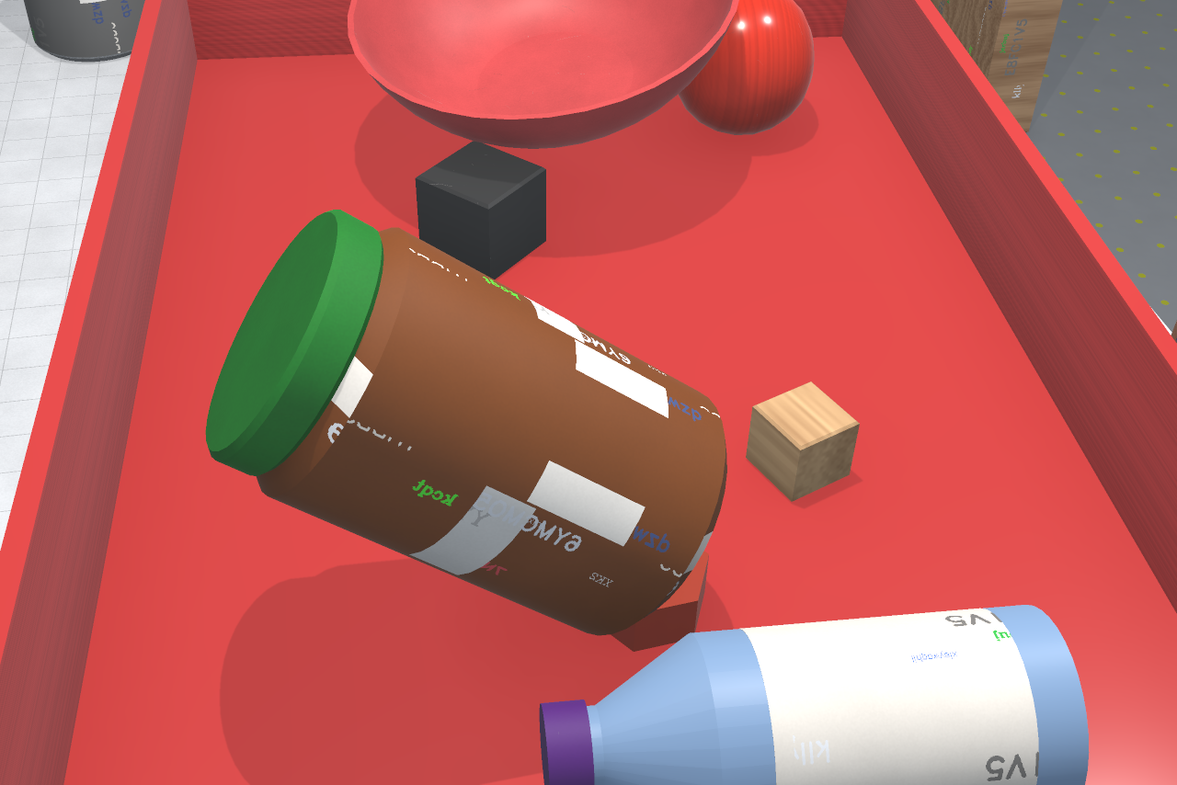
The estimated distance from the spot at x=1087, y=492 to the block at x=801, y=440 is 12.1 cm.
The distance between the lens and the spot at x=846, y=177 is 72.2 cm.
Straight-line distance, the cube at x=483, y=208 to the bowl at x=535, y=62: 13.3 cm.
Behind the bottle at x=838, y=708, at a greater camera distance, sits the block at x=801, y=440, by 13.2 cm.
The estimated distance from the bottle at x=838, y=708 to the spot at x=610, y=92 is 38.9 cm.
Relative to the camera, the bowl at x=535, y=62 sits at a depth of 71.5 cm.
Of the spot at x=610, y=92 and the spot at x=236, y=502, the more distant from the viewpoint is the spot at x=610, y=92.
